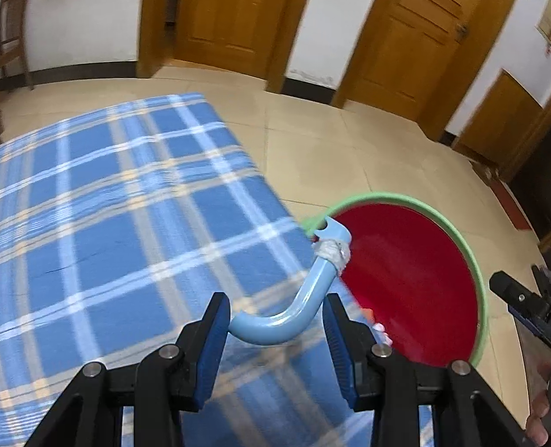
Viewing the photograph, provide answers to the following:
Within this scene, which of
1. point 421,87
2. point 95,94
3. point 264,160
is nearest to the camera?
point 264,160

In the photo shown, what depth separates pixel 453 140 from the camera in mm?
1864

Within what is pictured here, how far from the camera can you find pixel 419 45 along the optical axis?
146.6 cm

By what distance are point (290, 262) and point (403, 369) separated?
0.451 ft

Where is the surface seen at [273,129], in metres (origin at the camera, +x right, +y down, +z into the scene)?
(-0.010, -0.483, 1.342)

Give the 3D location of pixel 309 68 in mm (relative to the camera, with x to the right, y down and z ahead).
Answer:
(210, -981, 1502)

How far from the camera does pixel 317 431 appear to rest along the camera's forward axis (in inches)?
4.90

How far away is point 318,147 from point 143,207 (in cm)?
123.7

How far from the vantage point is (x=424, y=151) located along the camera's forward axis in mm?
1683

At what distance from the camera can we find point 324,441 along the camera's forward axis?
12.0 centimetres

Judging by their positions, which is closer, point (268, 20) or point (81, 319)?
point (81, 319)

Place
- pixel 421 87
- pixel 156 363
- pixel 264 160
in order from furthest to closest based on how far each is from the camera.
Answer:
pixel 421 87 → pixel 264 160 → pixel 156 363

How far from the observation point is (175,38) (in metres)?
1.636

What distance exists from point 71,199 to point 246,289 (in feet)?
0.560

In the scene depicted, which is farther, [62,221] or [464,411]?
[62,221]

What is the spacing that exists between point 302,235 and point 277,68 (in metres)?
1.646

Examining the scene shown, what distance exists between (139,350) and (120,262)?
2.51 inches

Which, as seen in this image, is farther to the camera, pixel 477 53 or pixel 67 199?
pixel 477 53

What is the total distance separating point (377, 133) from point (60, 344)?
1828 mm

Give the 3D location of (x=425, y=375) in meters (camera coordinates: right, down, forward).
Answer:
(0.046, 0.047, 0.065)

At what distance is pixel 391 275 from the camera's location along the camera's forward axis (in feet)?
1.302

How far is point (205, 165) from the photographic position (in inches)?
9.62

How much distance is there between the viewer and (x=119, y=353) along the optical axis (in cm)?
12.9
